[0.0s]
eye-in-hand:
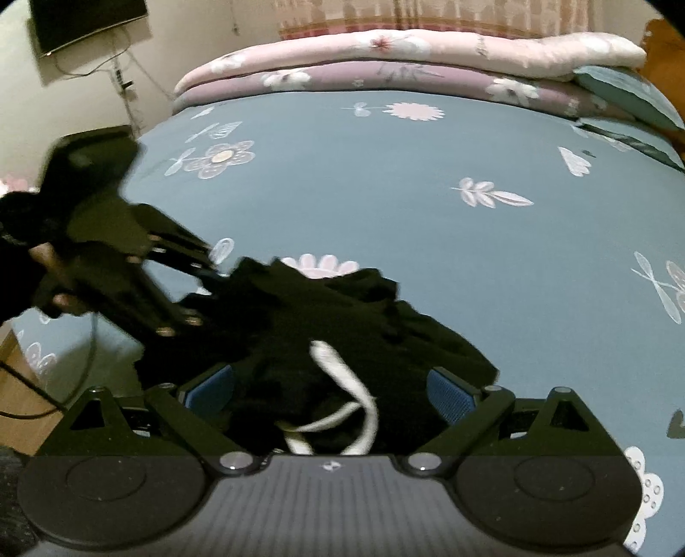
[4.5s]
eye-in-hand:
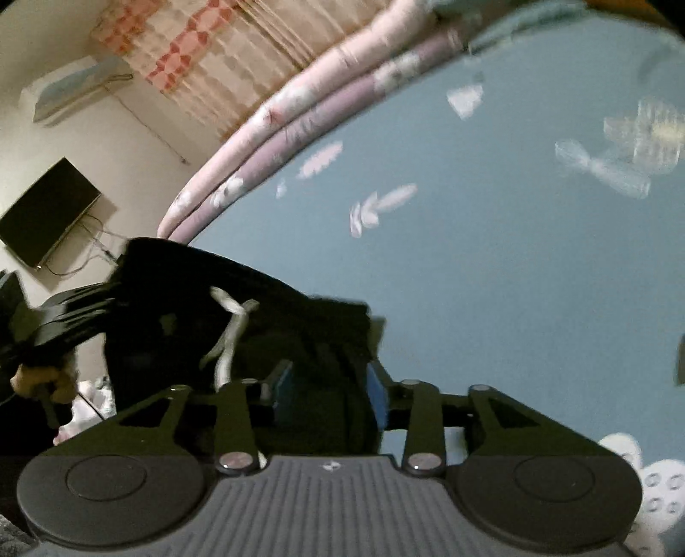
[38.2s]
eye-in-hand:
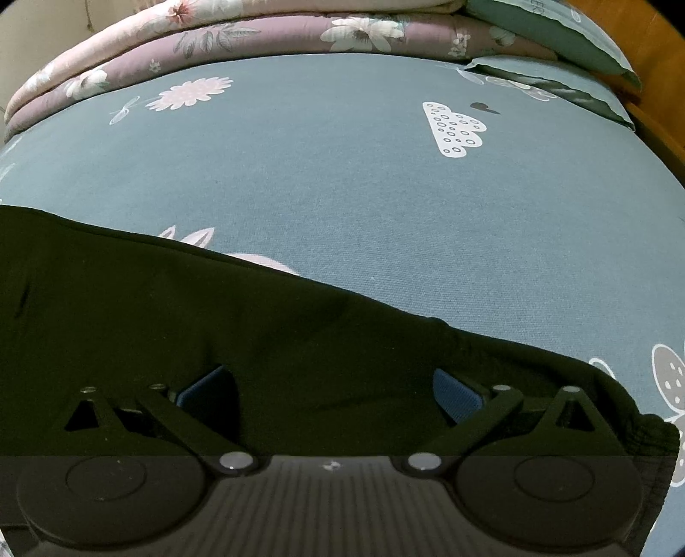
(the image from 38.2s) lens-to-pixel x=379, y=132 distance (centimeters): 27.2
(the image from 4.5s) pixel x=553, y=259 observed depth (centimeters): 20.9
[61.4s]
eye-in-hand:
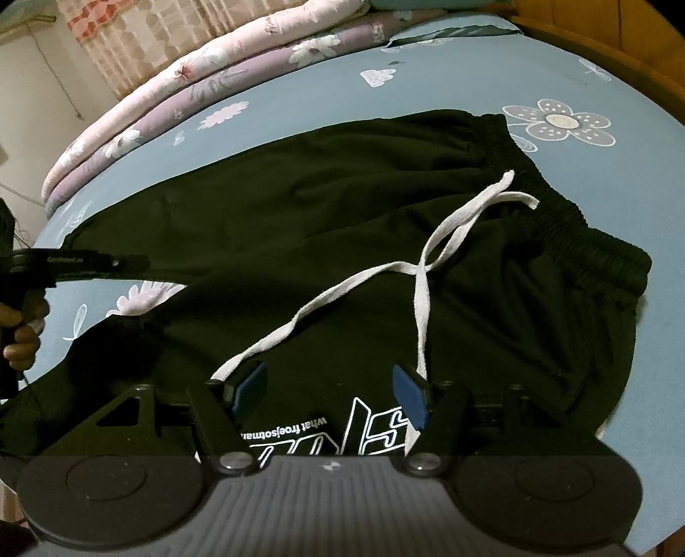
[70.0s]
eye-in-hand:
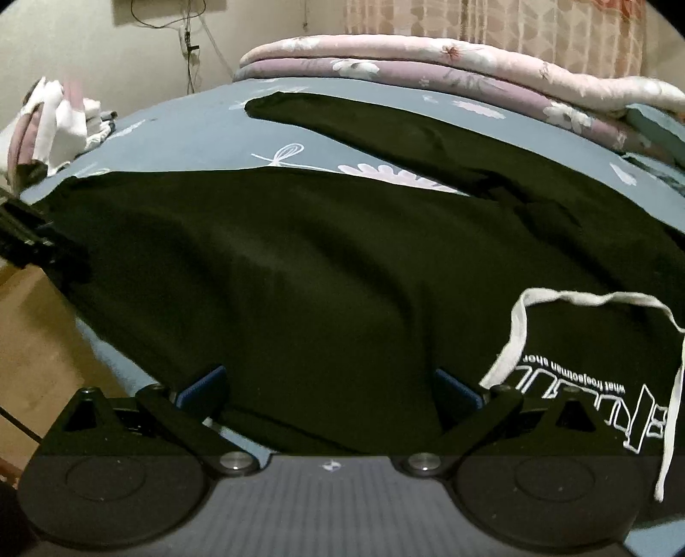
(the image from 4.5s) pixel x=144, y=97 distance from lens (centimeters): 209.5
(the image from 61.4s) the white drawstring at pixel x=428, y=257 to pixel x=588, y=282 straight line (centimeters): 11.4
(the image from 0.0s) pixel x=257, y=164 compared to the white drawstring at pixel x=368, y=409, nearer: white drawstring at pixel x=368, y=409
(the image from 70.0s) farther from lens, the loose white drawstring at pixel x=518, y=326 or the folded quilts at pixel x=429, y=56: folded quilts
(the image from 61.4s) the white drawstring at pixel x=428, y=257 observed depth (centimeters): 21.2
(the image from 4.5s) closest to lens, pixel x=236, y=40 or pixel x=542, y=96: pixel x=542, y=96
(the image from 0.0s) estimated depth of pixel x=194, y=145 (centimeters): 72.7
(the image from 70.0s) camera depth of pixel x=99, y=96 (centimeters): 104.2
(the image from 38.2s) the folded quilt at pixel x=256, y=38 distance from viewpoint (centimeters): 48.5
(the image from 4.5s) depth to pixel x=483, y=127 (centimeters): 37.5
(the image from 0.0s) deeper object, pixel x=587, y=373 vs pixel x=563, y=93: pixel x=563, y=93
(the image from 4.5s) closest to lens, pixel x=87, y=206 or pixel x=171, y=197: pixel x=87, y=206
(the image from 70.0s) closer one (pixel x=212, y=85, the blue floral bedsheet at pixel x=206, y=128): blue floral bedsheet at pixel x=206, y=128
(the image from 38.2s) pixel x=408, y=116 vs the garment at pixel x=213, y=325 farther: pixel x=408, y=116
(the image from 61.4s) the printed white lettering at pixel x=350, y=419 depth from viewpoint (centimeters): 17.9
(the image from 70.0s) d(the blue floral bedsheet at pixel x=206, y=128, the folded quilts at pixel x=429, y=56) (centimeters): 81.7
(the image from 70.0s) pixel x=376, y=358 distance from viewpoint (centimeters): 15.6
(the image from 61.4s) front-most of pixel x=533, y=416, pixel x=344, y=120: pixel x=533, y=416
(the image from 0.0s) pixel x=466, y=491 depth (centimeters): 4.5
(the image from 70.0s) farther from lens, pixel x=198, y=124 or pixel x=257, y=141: pixel x=198, y=124
